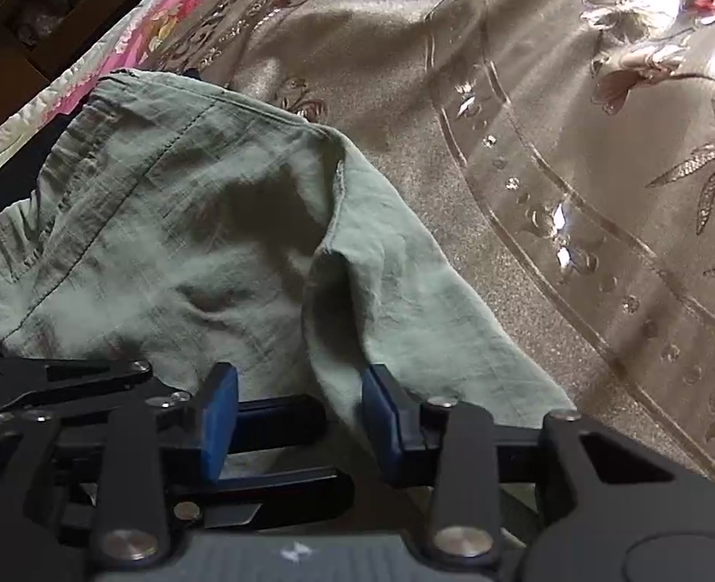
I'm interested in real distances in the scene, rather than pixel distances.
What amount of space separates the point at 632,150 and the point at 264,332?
16.5cm

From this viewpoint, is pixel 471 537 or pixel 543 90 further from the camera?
pixel 543 90

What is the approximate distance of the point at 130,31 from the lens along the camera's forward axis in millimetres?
647

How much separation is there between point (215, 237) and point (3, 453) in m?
0.20

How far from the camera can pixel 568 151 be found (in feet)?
0.70

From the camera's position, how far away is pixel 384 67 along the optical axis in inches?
11.23

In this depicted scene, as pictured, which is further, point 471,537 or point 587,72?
point 587,72

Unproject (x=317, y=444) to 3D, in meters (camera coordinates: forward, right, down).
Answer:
(0.197, -0.013, 0.054)

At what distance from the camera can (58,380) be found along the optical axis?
196 millimetres

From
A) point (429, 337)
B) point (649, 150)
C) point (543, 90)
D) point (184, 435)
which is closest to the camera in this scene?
point (184, 435)

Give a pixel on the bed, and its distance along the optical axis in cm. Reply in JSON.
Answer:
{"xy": [646, 127], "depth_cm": 19.3}

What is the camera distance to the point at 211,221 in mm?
273

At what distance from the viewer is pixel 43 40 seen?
38.59 inches

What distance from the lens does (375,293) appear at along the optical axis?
15.9 cm

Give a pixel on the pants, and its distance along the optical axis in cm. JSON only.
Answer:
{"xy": [181, 234], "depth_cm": 28.2}

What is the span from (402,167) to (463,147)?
29 millimetres

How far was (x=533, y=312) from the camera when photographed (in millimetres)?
185

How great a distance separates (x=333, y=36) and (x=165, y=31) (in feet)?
1.11

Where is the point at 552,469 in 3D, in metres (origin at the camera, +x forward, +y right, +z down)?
(0.077, 0.029, 0.026)
